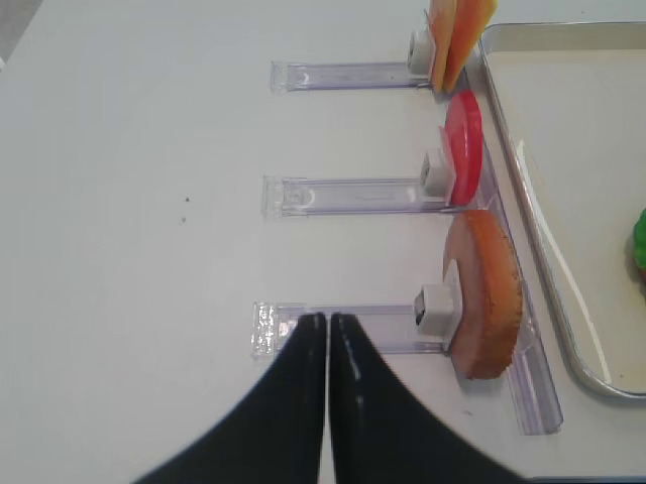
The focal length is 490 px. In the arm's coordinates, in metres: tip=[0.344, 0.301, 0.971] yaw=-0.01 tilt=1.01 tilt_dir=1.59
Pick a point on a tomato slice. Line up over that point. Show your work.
Tomato slice: pixel (462, 126)
Where the gripper would land: (344, 470)
Gap right in the picture ≈ 0.088 m
Gap up in the picture ≈ 0.195 m
Picture right, in the arm's axes = (cos(yaw), sin(yaw)) = (cos(-0.01), sin(-0.01)) = (1.000, -0.010)
Picture up, in the arm's axes = (-sin(yaw), cos(yaw)) = (0.010, 1.000)
Move = gap right × picture right + gap up × picture up = 0.088 × (1.000, -0.010) + 0.195 × (0.010, 1.000) = (0.090, 0.194) m
New position = tip + move = (0.344, 0.301) + (0.090, 0.194) = (0.434, 0.495) m
Distance to move = √(0.090² + 0.194²) = 0.214 m
Lined up before moving (within 0.02 m)? 0.214 ≥ 0.02, so no
